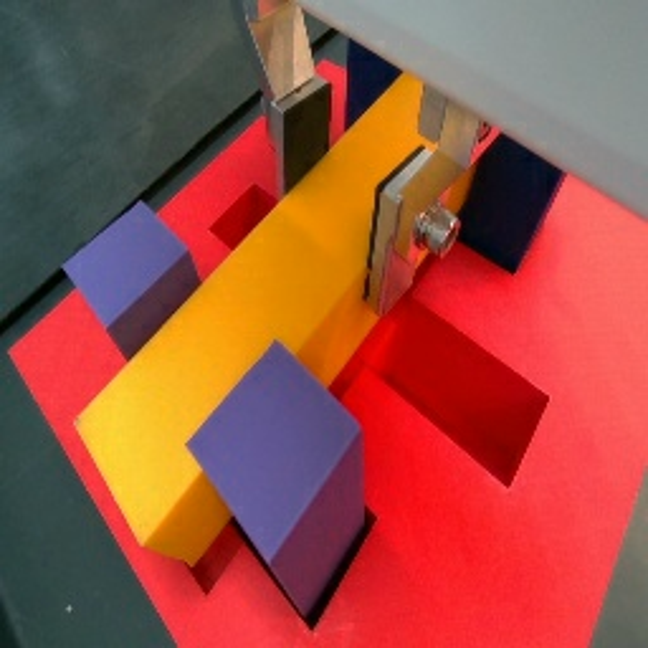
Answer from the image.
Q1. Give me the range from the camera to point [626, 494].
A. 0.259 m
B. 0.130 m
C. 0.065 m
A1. B

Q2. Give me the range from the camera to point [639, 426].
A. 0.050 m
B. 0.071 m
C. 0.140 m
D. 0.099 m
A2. C

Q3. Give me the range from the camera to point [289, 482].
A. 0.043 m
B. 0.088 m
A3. B

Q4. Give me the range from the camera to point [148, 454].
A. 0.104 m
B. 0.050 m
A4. A

